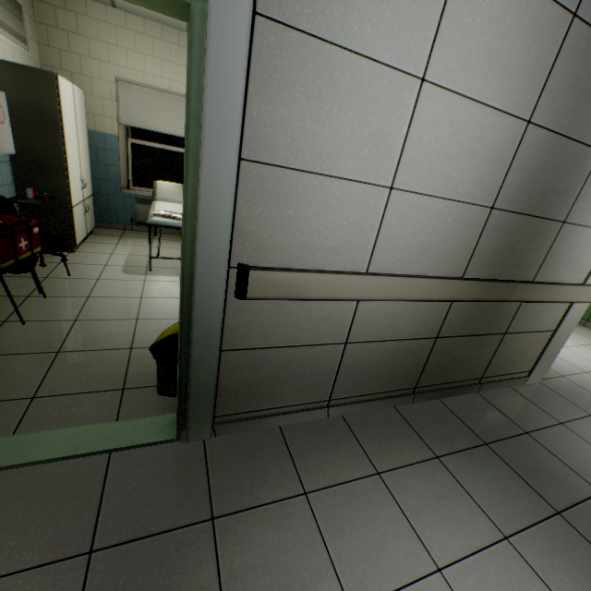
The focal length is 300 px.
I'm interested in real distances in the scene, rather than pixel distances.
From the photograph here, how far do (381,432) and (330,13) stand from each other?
7.79 feet

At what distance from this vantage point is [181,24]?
445 centimetres

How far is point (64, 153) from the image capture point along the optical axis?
12.0 ft

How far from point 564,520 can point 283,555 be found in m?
1.73

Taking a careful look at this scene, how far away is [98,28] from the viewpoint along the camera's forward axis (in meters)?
4.40

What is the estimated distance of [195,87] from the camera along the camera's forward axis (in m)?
1.10

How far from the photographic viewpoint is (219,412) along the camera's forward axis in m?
1.82

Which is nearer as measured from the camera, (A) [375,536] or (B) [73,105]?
(A) [375,536]

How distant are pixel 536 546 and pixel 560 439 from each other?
1.22m

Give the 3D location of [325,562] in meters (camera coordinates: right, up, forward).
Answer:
(0.14, -1.24, 1.37)

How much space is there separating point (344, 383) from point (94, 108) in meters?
5.76

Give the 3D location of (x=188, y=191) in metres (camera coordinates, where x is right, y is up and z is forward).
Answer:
(-0.45, 0.43, 1.24)

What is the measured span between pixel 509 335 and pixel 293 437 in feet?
6.93

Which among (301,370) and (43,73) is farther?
(43,73)

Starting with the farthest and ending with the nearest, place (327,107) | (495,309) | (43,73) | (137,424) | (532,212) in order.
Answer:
1. (43,73)
2. (495,309)
3. (532,212)
4. (137,424)
5. (327,107)

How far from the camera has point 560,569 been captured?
4.99 feet

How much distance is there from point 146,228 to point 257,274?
205 inches

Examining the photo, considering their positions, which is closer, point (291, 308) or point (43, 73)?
point (291, 308)

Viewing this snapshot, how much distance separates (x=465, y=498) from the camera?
5.88 ft

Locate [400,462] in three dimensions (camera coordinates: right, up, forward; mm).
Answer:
(690, -1097, 1944)

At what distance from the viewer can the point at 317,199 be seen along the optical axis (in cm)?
146

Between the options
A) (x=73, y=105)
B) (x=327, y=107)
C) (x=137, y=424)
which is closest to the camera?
(x=327, y=107)

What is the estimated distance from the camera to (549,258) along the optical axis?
92.4 inches
